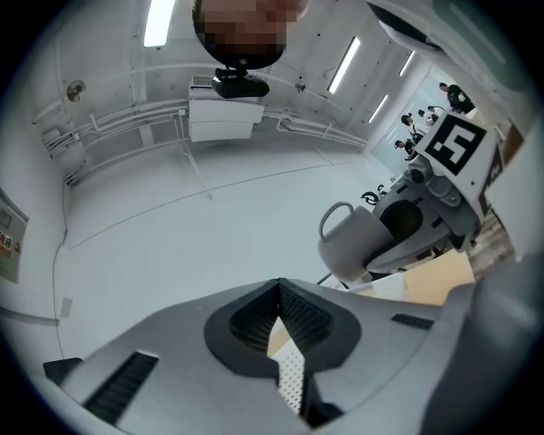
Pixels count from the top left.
Q: The spot at (x=174, y=211) — depth? [feet] A rough figure will do.
A: 3ft.
Q: The spot at (x=362, y=167) — depth? [feet] A rough figure will do.
A: 11ft.
Q: The spot at (x=299, y=176) — depth? [feet] A rough figure will do.
A: 6ft.
Q: The spot at (x=168, y=151) — depth? [feet] A rough figure will do.
A: 4ft.
Q: The spot at (x=320, y=213) — depth? [feet] A rough figure will do.
A: 5ft.
Q: The spot at (x=297, y=217) — depth? [feet] A rough figure will do.
A: 5ft.
Q: Length of the straight line joining the spot at (x=305, y=232) and the spot at (x=362, y=167)? [feet] A rough figure will do.
A: 12ft.
